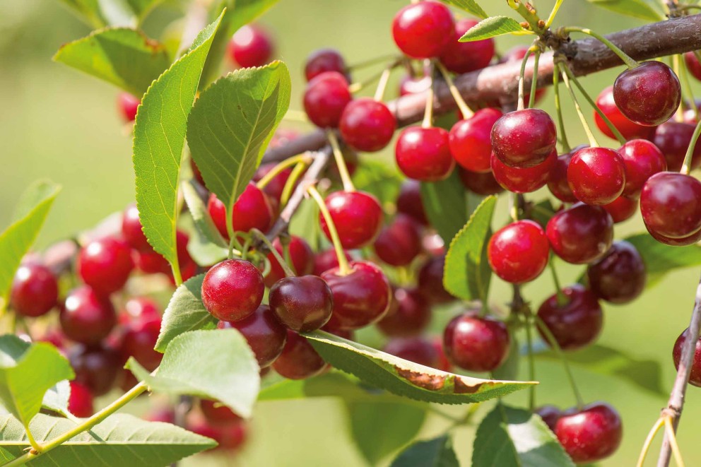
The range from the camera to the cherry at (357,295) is thirty-one centimetres.
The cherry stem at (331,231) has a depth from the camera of thirty-two centimetres.
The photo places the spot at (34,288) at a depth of forty centimetres.
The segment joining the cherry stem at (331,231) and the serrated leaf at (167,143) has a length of six centimetres.
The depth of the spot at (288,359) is thirty centimetres.
